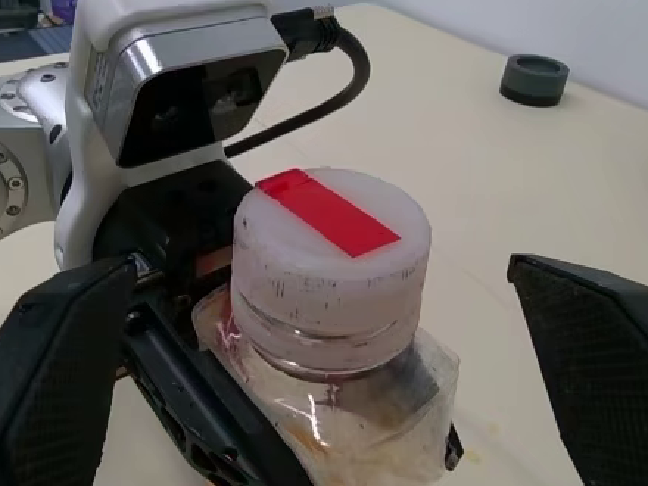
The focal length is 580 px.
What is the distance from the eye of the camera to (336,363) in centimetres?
11.2

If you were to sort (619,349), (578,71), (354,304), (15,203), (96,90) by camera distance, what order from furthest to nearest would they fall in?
(578,71) > (15,203) > (96,90) > (354,304) > (619,349)

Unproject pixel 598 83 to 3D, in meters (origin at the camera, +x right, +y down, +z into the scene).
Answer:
(0.304, -0.178, 0.669)

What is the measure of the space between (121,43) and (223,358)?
2.89 inches

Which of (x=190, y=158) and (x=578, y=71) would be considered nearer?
(x=190, y=158)

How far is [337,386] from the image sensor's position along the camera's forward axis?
0.116 m

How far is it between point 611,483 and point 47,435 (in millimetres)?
71

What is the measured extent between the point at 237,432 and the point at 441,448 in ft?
0.155

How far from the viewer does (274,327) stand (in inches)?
4.30

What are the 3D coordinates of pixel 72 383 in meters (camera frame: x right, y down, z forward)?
(-0.032, 0.018, 0.071)

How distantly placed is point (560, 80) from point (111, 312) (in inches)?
24.21

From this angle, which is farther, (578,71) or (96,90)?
(578,71)

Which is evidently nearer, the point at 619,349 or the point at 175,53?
the point at 619,349

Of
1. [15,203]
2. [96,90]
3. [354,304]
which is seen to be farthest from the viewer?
[15,203]

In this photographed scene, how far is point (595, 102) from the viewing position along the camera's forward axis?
25.14 inches

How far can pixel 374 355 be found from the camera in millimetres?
114

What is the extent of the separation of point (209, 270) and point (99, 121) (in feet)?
0.160

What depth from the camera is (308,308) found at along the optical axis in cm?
10.4

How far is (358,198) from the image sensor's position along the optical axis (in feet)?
0.389

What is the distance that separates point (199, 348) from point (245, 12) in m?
0.083

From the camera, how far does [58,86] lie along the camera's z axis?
204 millimetres

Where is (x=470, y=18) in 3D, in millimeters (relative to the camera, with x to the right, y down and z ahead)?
(189, -292, 763)

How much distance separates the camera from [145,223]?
0.156 meters
